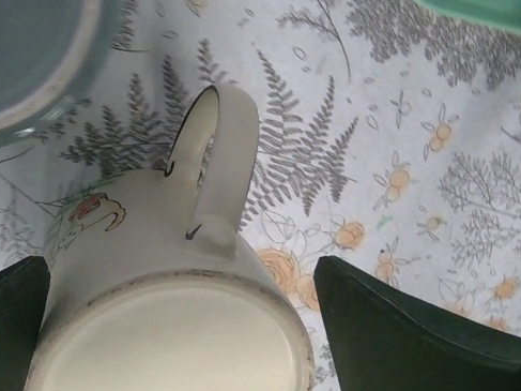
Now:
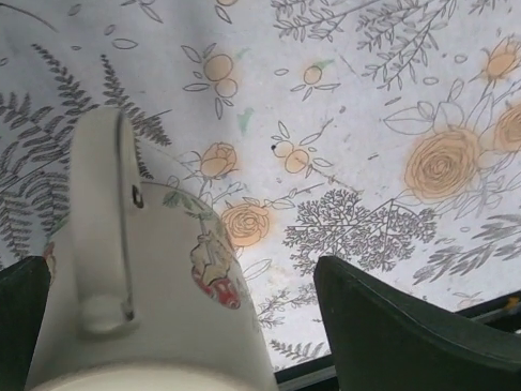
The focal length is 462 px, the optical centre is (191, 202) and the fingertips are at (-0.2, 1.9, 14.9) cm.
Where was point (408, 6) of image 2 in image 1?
[494, 223]
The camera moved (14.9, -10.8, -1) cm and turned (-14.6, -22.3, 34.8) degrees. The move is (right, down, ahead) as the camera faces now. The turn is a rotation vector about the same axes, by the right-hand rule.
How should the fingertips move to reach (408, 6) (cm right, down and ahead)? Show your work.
In image 1: (494, 223)
Lens distortion: small
With the camera's turn undone = (494, 223) rotated by (14.6, 22.3, -34.8) degrees = (784, -270)
Shift in x = 784 - 408 = 376 px
Pixels from centre = 784 - 191 = 593 px
Depth = (focal length * move right - pixels from centre * move ahead) / shift = (462 * 14.9 - 593 * (-1)) / 376 = (6883.8 - (-593)) / 376 = 7476.8 / 376 = 19.9 cm
Right of the camera = (x - centre x) * depth / focal length = (408 - 191) * 19.9 / 462 = 9.3 cm
Down from the camera = (y - centre y) * depth / focal length = (6 - 202) * 19.9 / 462 = -8.4 cm
Offset = (right, down, depth) - fingertips = (9.3, -8.4, 19.9) - (-0.2, 1.9, 14.9) = (9.5, -10.3, 5.0) cm
Between the fingers? no
